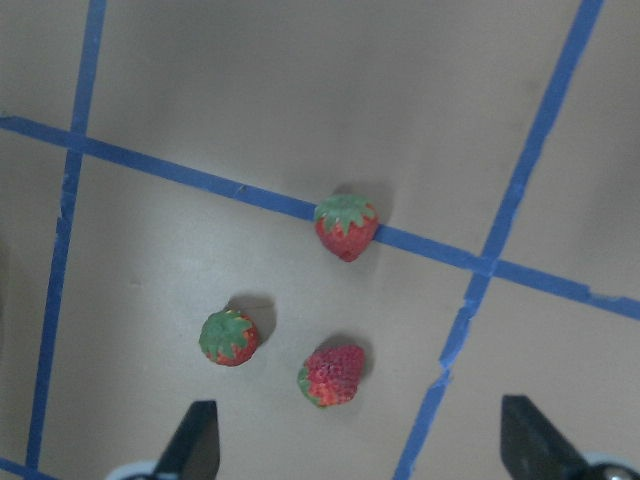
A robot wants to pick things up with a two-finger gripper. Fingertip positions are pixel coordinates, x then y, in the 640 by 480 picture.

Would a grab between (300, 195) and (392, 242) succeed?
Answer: Yes

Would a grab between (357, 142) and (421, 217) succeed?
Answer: No

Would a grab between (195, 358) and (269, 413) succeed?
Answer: No

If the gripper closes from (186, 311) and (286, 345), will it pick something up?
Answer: Yes

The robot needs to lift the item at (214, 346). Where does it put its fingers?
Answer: [[198, 301], [273, 359]]

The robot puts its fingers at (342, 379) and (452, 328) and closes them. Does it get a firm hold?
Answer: No

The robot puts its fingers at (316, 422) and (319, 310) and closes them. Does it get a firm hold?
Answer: Yes

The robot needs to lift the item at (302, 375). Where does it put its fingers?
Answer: [[329, 327], [334, 408]]

